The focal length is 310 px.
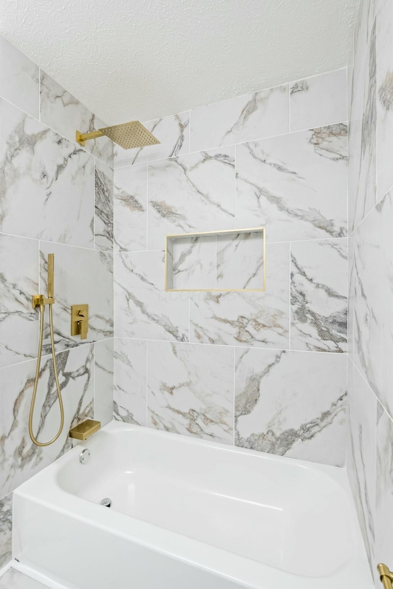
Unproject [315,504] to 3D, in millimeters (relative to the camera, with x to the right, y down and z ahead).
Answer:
(552, 974, 1441)

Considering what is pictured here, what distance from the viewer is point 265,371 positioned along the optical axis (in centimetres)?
166

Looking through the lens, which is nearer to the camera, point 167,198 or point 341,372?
point 341,372

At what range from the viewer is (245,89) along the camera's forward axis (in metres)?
1.67

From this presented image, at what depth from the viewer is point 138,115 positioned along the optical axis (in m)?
1.89

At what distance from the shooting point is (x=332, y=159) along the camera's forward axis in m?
1.53

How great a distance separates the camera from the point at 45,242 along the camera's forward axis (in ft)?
5.01

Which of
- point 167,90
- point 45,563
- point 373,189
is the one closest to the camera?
point 373,189

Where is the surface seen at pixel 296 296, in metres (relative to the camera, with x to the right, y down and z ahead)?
(0.52, 0.01, 1.60)

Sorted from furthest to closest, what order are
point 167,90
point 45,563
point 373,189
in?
point 167,90 → point 45,563 → point 373,189

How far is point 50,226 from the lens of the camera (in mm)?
1557

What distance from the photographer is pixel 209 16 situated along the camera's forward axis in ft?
4.08

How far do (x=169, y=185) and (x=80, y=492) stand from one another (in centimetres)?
177

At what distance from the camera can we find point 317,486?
1.48m

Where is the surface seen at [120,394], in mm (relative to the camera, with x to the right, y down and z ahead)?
(-496, 652, 2016)

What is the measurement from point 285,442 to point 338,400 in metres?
0.36

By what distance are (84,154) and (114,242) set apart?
534 millimetres

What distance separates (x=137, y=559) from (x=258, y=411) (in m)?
0.86

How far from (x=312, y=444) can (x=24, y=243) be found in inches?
67.1

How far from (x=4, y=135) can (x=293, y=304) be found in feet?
5.02

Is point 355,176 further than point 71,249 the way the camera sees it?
No

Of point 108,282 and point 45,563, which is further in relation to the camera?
point 108,282

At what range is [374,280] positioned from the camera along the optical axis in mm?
902
